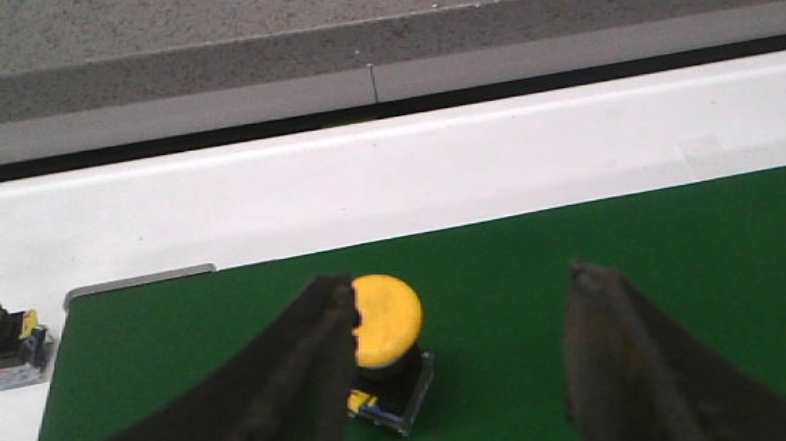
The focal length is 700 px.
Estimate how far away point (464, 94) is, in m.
0.557
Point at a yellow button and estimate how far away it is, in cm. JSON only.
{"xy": [388, 302], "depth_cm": 28.4}
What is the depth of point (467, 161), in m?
0.510
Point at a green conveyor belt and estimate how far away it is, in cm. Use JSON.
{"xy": [779, 265], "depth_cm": 35.5}
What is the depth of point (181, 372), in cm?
33.8
